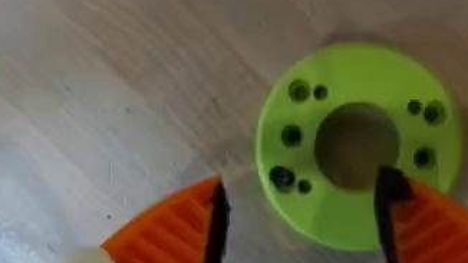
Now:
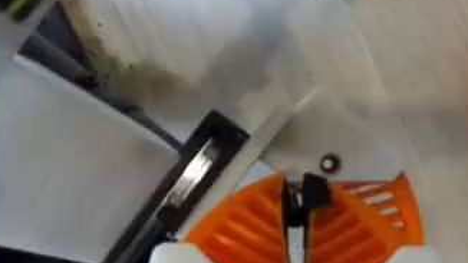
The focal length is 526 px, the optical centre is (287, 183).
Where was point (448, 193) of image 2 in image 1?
[115, 177]
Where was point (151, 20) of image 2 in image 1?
out of view
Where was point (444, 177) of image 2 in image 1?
[99, 156]
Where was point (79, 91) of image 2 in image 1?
out of view
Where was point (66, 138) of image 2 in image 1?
out of view
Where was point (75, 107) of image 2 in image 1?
out of view
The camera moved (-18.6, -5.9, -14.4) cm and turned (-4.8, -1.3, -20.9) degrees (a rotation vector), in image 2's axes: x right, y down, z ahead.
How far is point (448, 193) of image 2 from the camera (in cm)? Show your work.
In image 1: (115, 177)
Lens distortion: small
Without the rotation = (115, 177) rotated by (4.8, 1.3, 20.9) degrees = (148, 75)
Parallax in x = 148 − 448 = -300 px
Pixels from centre = 148 − 287 = -139 px
Depth = (focal length × move right − pixels from centre × move ahead) ÷ parallax = (526 × (-18.6) − (-139) × (-14.4)) ÷ (-300) = (-9783.6 − 2001.6) ÷ (-300) = -11785.2 ÷ (-300) = 39.3 cm
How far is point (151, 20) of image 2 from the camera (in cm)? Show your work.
In image 1: out of view, so can't triangulate
Depth ≈ 40.2 cm
